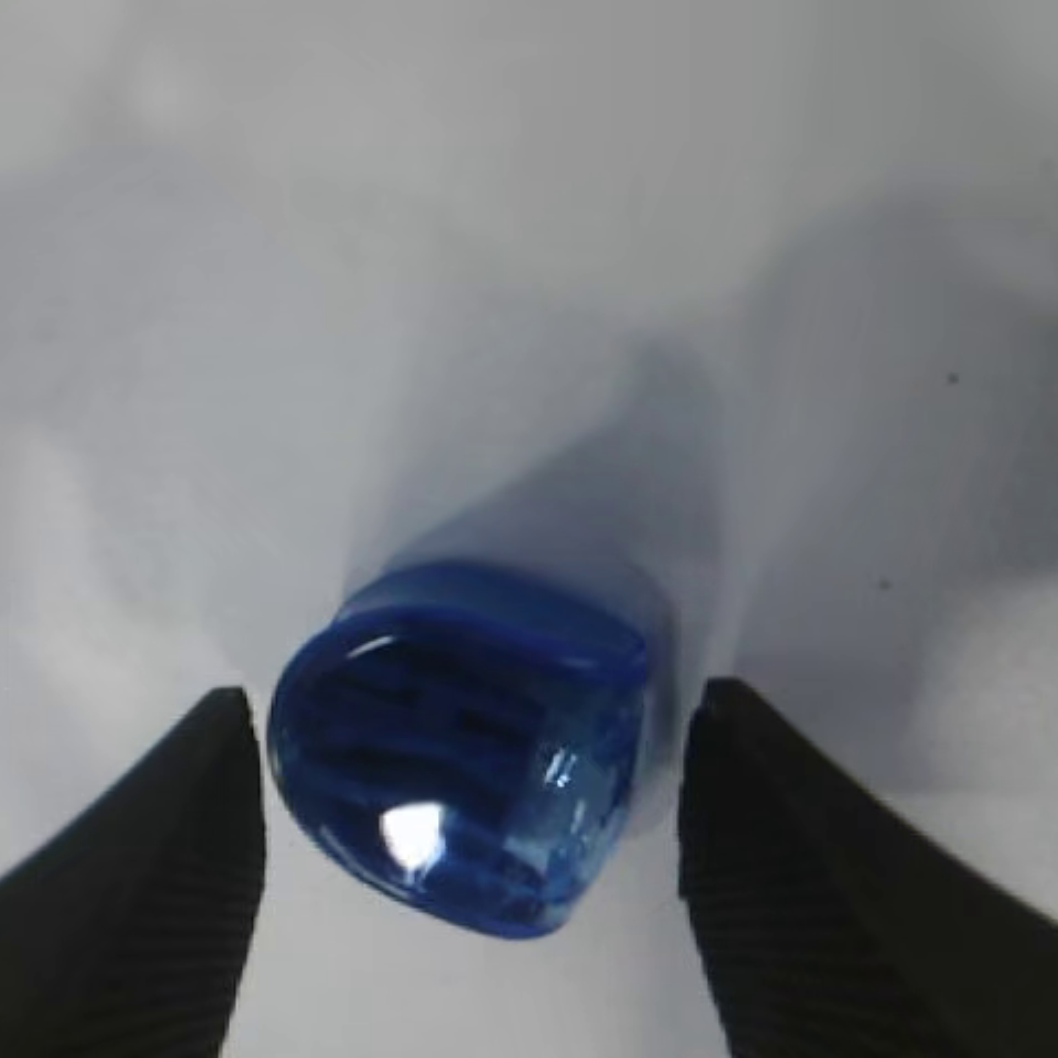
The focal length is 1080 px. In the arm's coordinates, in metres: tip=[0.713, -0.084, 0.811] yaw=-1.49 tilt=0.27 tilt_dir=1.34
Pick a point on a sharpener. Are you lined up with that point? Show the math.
Sharpener: pixel (463, 748)
Going straight down, the gripper lands at: (463, 713)
Error right in the image ≈ 0.001 m
Error up in the image ≈ -0.001 m
Image right, in the arm's axes = (cos(yaw), sin(yaw)) = (cos(-1.49), sin(-1.49)) = (0.081, -0.997)
Image up, in the arm's axes = (-sin(yaw), cos(yaw)) = (0.997, 0.081)
Move = error right × image right + error up × image up = 0.001 × (0.081, -0.997) + (-0.001) × (0.997, 0.081) = (-0.001, -0.001) m
Target = tip + move = (0.713, -0.084) + (-0.001, -0.001) = (0.712, -0.085) m
Distance to move = √((-0.001)² + (-0.001)²) = 0.001 m
Lined up (within 0.02 m)? 0.001 < 0.02, so yes
